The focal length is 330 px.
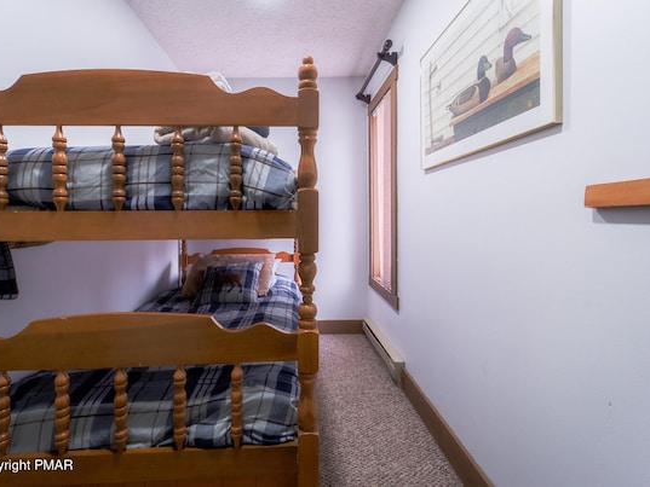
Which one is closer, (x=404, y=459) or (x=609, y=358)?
(x=609, y=358)

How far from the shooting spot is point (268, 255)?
2754 millimetres

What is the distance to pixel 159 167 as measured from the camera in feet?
2.80

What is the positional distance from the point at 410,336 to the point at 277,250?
1551 mm

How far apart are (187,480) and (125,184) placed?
817mm

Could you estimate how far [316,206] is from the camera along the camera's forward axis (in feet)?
2.89

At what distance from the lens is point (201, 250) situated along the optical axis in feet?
10.2

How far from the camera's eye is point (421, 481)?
4.55ft

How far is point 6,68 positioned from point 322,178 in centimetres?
226

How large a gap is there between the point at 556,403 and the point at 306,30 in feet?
7.95

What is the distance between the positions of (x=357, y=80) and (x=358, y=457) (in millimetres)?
2973

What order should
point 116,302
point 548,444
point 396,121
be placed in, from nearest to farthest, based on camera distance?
point 548,444, point 116,302, point 396,121

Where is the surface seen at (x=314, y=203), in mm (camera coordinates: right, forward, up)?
(-31, 874, 106)

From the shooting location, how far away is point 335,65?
112 inches

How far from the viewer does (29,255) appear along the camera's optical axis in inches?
51.3

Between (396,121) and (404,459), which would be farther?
(396,121)

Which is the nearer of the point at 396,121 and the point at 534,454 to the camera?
the point at 534,454

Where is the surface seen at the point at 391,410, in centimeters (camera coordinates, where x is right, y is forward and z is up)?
(38, 190, -95)

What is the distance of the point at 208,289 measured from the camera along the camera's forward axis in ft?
7.13

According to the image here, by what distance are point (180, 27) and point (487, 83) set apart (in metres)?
2.02

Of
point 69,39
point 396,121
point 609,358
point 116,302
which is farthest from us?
point 396,121

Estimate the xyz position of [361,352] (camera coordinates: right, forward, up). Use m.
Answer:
(0.29, 2.73, -0.89)

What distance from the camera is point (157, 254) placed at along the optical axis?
8.34 ft
